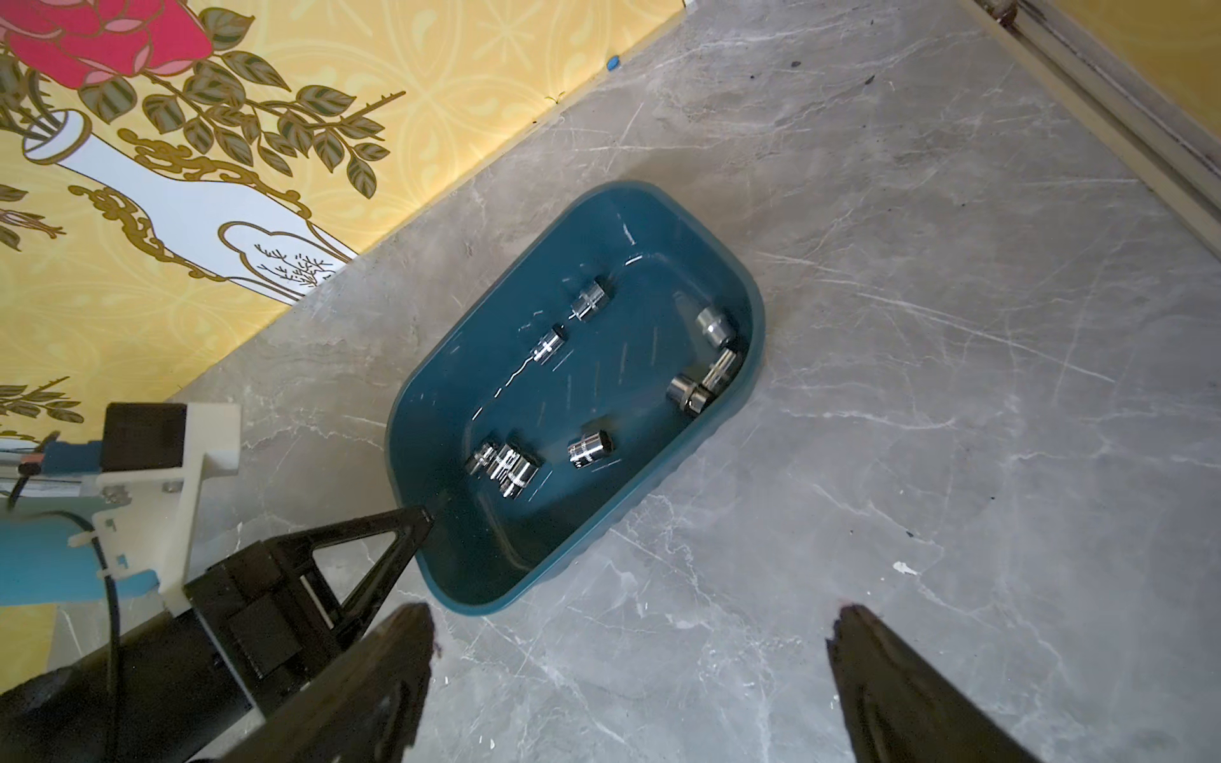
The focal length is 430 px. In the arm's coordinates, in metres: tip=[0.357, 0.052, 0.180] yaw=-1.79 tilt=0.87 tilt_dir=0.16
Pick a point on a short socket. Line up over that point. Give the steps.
Short socket: pixel (595, 446)
Spot straight below the gripper: (743, 573)
Offset right in the picture ≈ -0.088 m
Offset up in the picture ≈ 0.072 m
Picture right, in the arm's axes = (cos(yaw), sin(yaw)) = (cos(-1.79), sin(-1.79)) = (-0.217, -0.976)
Picture up, in the arm's axes = (-sin(yaw), cos(yaw)) = (0.976, -0.217)
Move = offset right * picture right + offset up * picture up = -0.088 * (-0.217, -0.976) + 0.072 * (0.976, -0.217) = (0.089, 0.070) m
New position = tip + move = (0.357, 0.052) + (0.089, 0.070) = (0.446, 0.122) m
Distance to move = sqrt(0.089^2 + 0.070^2) = 0.113 m
Already lined up (within 0.02 m)? 0.113 >= 0.02, so no
